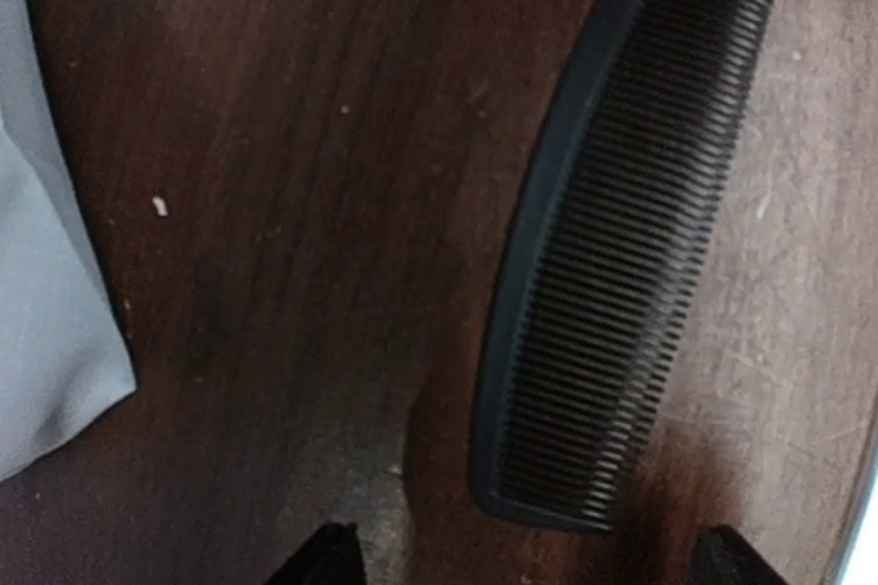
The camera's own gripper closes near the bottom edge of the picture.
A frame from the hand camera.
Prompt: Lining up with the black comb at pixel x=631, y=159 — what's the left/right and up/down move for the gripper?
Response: right 1.9 cm, up 5.1 cm

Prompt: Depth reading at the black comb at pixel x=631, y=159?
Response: around 11.5 cm

